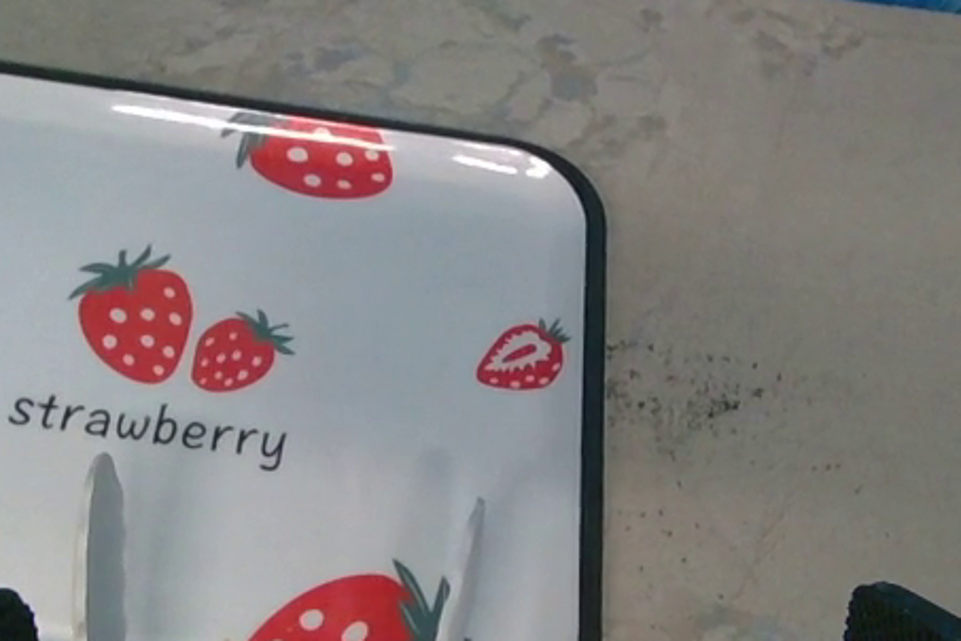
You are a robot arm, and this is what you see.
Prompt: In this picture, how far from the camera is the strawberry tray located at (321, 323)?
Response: Roughly 35.7 centimeters

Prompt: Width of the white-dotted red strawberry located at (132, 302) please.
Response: Roughly 4.5 centimeters

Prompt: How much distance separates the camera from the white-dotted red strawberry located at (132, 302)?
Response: Roughly 35.3 centimeters

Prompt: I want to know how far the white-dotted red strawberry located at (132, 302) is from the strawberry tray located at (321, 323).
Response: Roughly 8.0 centimeters

